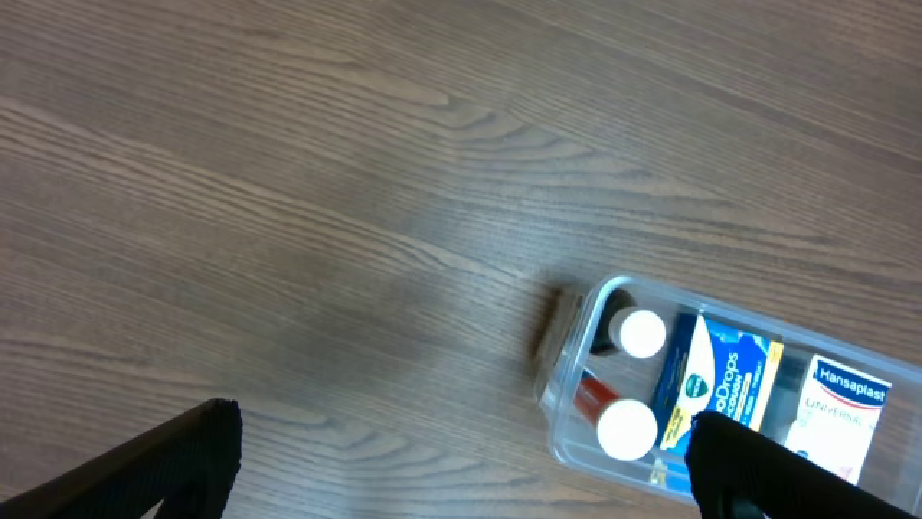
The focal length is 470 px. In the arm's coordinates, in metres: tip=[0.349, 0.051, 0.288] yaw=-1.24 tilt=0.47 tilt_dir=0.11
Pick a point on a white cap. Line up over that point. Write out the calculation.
White cap: at (625, 427)
Where the gripper would land: (421, 303)
Gap right in the image ≈ 0.110 m
Gap up in the image ≈ -0.057 m
Image right, in the arm's axes = (cos(yaw), sin(yaw)) = (cos(-1.24), sin(-1.24)) = (0.325, -0.946)
Image up, in the arm's axes = (-sin(yaw), cos(yaw)) = (0.946, 0.325)
Move = gap right × image right + gap up × image up = 0.110 × (0.325, -0.946) + (-0.057) × (0.946, 0.325) = (-0.018, -0.123) m
New position = tip + move = (0.349, 0.051) + (-0.018, -0.123) = (0.331, -0.072) m
Distance to move = √((-0.018)² + (-0.123)²) = 0.124 m
Lined up already (within 0.02 m)? 0.124 ≥ 0.02, so no
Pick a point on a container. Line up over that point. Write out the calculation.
Container: at (654, 475)
Where the gripper would land: (421, 303)
Gap right in the image ≈ 0.161 m
Gap up in the image ≈ -0.112 m
Image right, in the arm's axes = (cos(yaw), sin(yaw)) = (cos(-1.24), sin(-1.24)) = (0.325, -0.946)
Image up, in the arm's axes = (-sin(yaw), cos(yaw)) = (0.946, 0.325)
Move = gap right × image right + gap up × image up = 0.161 × (0.325, -0.946) + (-0.112) × (0.946, 0.325) = (-0.054, -0.189) m
New position = tip + move = (0.349, 0.051) + (-0.054, -0.189) = (0.295, -0.138) m
Distance to move = √((-0.054)² + (-0.189)²) = 0.197 m
Lined up already (within 0.02 m)? 0.197 ≥ 0.02, so no
